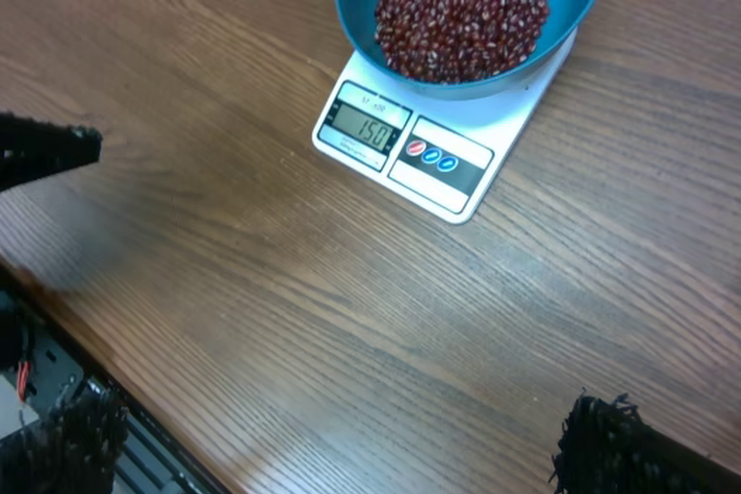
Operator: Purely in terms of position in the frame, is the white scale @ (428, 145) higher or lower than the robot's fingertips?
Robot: Higher
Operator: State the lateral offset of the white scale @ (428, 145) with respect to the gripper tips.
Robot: Right 0.062 m
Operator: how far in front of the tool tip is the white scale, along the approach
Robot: Approximately 0.292 m
